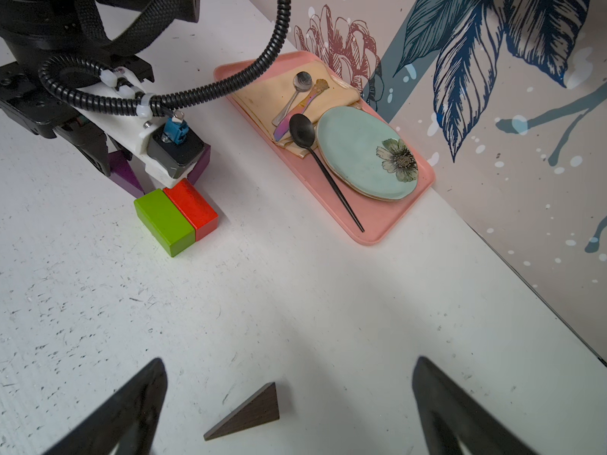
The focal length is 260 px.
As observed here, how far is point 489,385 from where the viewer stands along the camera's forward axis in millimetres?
342

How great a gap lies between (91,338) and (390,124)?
1.868 ft

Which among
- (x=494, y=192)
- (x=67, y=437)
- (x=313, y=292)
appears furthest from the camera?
(x=494, y=192)

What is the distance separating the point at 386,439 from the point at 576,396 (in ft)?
1.083

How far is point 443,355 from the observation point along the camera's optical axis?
1.108ft

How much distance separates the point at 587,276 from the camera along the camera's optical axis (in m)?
0.439

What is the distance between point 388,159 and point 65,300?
0.483 metres

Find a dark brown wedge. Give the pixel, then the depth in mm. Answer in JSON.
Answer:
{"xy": [248, 414], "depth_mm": 208}

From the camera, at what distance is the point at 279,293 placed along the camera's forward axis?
0.295 meters

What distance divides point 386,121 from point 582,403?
1.705 ft

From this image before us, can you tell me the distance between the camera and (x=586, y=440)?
357 mm

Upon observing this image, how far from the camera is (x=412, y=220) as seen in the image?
438 mm

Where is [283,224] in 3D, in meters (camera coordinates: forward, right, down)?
(0.341, -0.028, -0.004)

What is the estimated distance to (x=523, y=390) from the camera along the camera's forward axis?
0.358m

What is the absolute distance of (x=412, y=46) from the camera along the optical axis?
46.3 centimetres

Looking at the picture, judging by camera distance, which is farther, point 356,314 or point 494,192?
point 494,192

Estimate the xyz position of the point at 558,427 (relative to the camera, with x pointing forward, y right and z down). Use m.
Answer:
(0.351, 0.330, 0.243)

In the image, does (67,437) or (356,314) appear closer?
(67,437)
